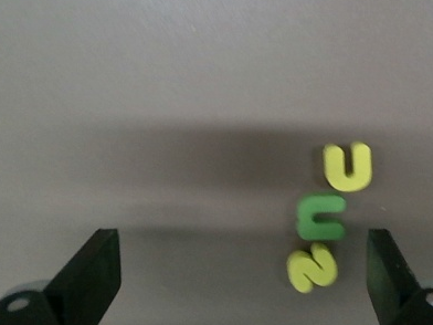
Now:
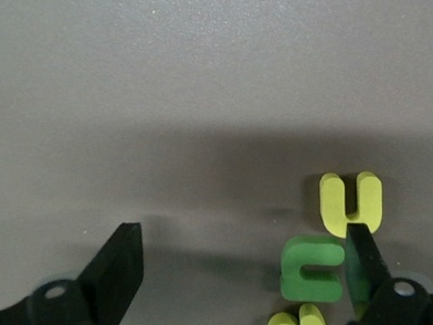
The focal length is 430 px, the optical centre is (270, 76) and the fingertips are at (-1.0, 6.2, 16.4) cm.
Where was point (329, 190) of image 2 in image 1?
[332, 157]
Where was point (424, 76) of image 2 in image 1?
[397, 68]
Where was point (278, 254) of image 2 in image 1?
[294, 206]
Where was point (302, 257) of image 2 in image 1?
[313, 207]
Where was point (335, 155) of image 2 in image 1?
[334, 130]
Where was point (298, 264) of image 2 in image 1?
[310, 213]
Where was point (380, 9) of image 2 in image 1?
[361, 17]
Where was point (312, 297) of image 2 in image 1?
[322, 236]
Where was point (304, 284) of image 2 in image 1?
[315, 227]
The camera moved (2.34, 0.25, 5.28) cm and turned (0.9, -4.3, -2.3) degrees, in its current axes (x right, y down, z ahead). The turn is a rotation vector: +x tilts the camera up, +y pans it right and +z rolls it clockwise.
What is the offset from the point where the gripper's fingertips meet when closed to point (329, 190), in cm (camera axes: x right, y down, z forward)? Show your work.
Same point in image 1: (332, 157)
Lens distortion: small
Without the rotation = (332, 157) rotated by (-0.9, 4.3, 2.3) degrees = (362, 168)
Disparity in x = 362 − 329 = 33 px
Pixels from centre = 362 − 270 = 92 px
Depth = (focal length × move right − pixels from centre × move ahead) / disparity = (430 × 2.34 − 92 × 5.28) / 33 = (1006.2 − 485.76) / 33 = 520.44 / 33 = 15.8 cm
Right of the camera = (x − centre x) × depth / focal length = (329 − 270) × 15.8 / 430 = 2.2 cm
Down from the camera = (y − centre y) × depth / focal length = (190 − 76) × 15.8 / 430 = 4.2 cm
From the fingertips = (right, down, depth) − fingertips = (2.2, 4.2, 15.8) − (-1.0, 6.2, 16.4) = (3.2, -2.0, -0.6) cm
Would closing now pinch that exact spot? no
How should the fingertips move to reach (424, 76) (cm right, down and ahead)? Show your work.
Same point in image 1: (397, 68)
Lens distortion: small
Without the rotation = (397, 68) rotated by (-0.9, 4.3, 2.3) degrees = (433, 81)
Disparity in x = 433 − 424 = 9 px, too small to triangulate
Depth ≈ 16.9 cm
Right of the camera = (x − centre x) × depth / focal length = (424 − 270) × 16.9 / 430 = 6.1 cm
Down from the camera = (y − centre y) × depth / focal length = (76 − 76) × 16.9 / 430 = 0.0 cm
From the fingertips = (right, down, depth) − fingertips = (6.1, 0.0, 16.9) − (-1.0, 6.2, 16.4) = (7.1, -6.2, 0.5) cm
Would closing now pinch that exact spot? no
